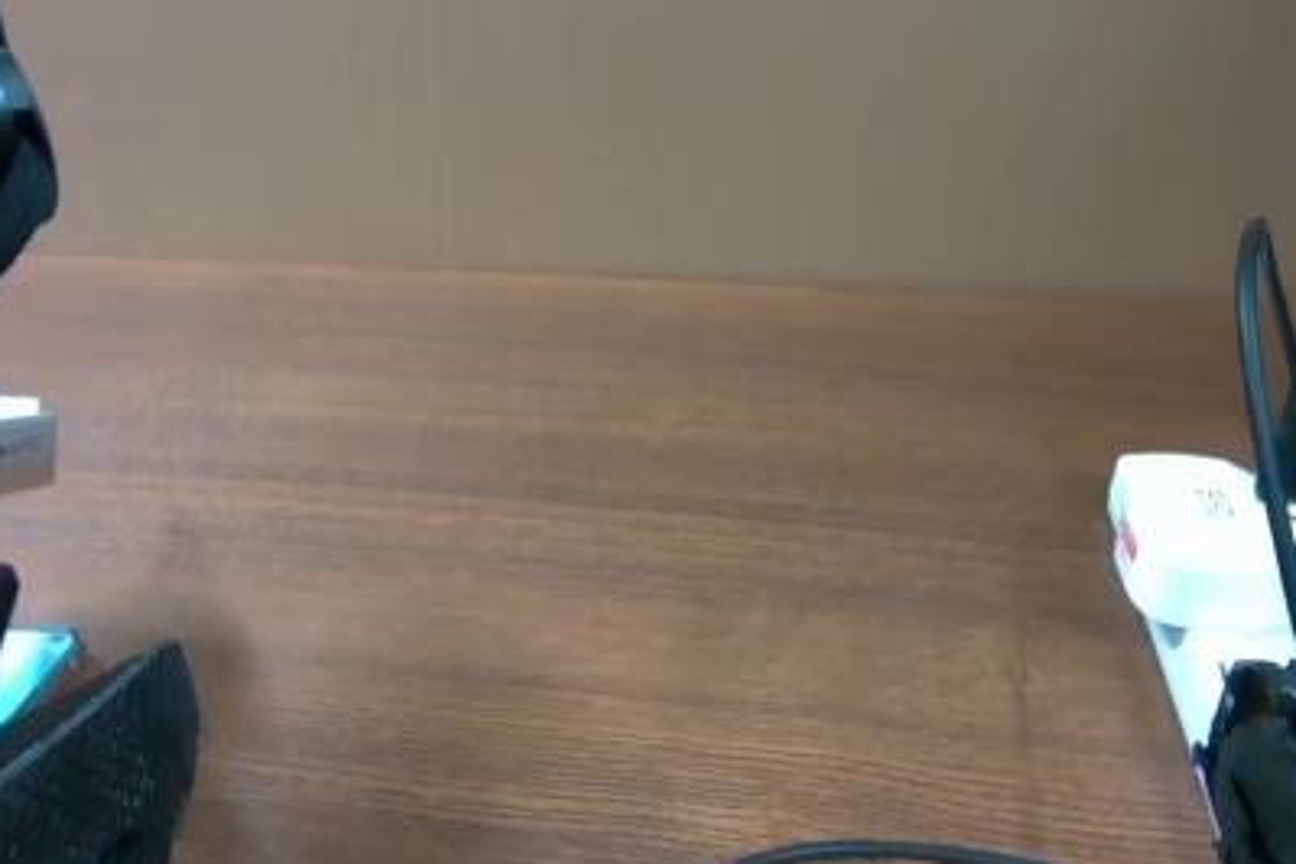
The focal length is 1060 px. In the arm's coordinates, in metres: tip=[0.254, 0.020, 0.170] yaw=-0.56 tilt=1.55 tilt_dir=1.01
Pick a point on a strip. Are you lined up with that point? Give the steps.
Strip: at (1235, 557)
Going straight down, the gripper lands: below the picture
Gap right in the picture ≈ 0.161 m
Gap up in the picture ≈ 0.187 m
Picture right, in the arm's axes = (cos(yaw), sin(yaw)) = (cos(-0.56), sin(-0.56)) = (0.847, -0.531)
Picture up, in the arm's axes = (-sin(yaw), cos(yaw)) = (0.531, 0.847)
Move = gap right × picture right + gap up × picture up = 0.161 × (0.847, -0.531) + 0.187 × (0.531, 0.847) = (0.236, 0.073) m
Target = tip + move = (0.254, 0.020) + (0.236, 0.073) = (0.490, 0.093) m
Length of the move = √(0.236² + 0.073²) = 0.247 m
Lined up (within 0.02 m)? 0.247 ≥ 0.02, so no
